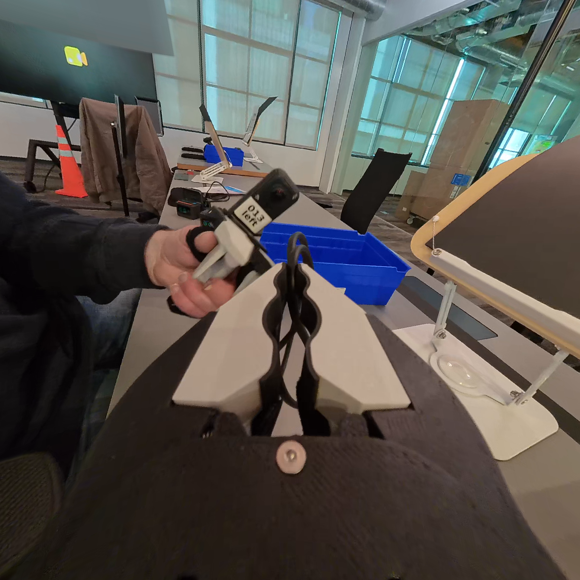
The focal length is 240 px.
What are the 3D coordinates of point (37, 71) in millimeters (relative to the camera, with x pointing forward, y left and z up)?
(2442, 2539, 2196)

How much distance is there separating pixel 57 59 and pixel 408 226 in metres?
4.718

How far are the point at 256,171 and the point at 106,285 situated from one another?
1.767 metres

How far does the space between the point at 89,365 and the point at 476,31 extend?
20.313ft

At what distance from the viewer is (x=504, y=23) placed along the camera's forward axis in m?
3.457

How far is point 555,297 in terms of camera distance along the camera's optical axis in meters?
0.263

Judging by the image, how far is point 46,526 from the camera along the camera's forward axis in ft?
0.506

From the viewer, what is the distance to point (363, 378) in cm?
7.0

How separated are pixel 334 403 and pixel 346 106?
5743mm

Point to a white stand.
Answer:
[470,408]

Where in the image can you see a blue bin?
(345, 260)

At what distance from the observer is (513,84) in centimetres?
409.2

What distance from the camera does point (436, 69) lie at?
4666 mm

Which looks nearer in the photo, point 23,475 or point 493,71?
point 23,475

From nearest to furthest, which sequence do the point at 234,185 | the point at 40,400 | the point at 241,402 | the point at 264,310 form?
the point at 241,402 → the point at 264,310 → the point at 40,400 → the point at 234,185

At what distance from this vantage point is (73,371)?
1.033 feet

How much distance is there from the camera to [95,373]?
36.4cm

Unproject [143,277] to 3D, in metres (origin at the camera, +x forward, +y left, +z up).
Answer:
(0.307, 0.184, 0.015)

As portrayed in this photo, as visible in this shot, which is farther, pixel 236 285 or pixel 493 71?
pixel 493 71

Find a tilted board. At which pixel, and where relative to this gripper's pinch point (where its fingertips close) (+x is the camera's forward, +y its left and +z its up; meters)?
[501, 250], offset (0.167, -0.278, 0.037)

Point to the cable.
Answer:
(291, 248)
